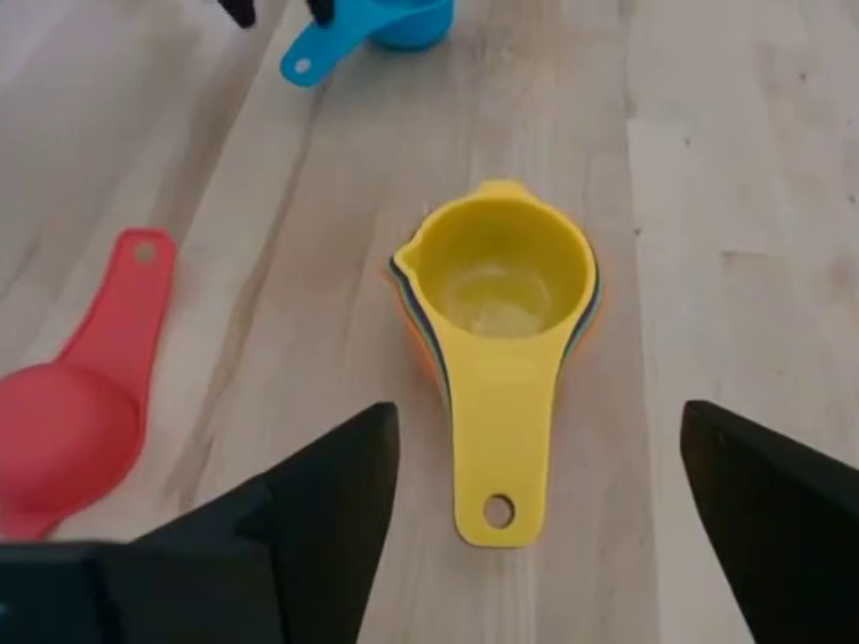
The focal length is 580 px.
distance left right from fingers to the yellow cup near (x=498, y=294) (millimeters)? Roughly is fine.
Left by 3 millimeters
how far till the fingertips are even with the yellow cup near (x=498, y=294)
I need it in millimeters. Roughly is fine.
150 millimeters
